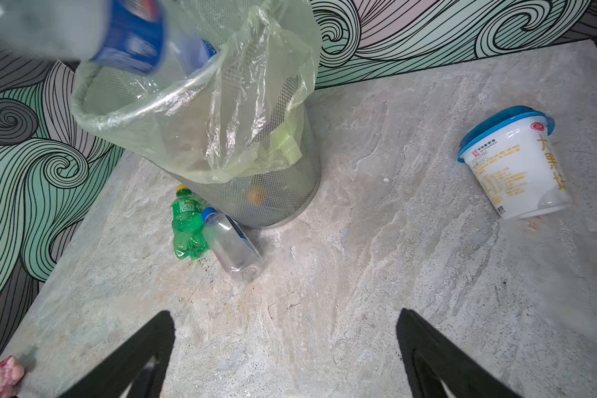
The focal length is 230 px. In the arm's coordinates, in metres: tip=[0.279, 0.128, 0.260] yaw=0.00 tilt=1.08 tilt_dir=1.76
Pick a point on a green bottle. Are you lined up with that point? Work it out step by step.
Green bottle: at (189, 243)
Going straight down, the gripper lands at: (346, 342)
Error right in the image ≈ -0.251 m
Error up in the image ≈ 0.145 m
Image right, in the arm's axes = (cos(yaw), sin(yaw)) = (cos(0.00), sin(0.00)) = (1.000, 0.000)
Image up, in the arm's axes = (-sin(yaw), cos(yaw)) = (0.000, 1.000)
Move = error right · image right + error up · image up = -0.251 · (1.000, 0.000) + 0.145 · (0.000, 1.000) = (-0.251, 0.145) m
New position = tip + move = (0.279, 0.128) + (-0.251, 0.145) = (0.028, 0.273) m
Length of the move = √((-0.251)² + 0.145²) = 0.290 m
Lined up (within 0.02 m)? 0.290 ≥ 0.02, so no
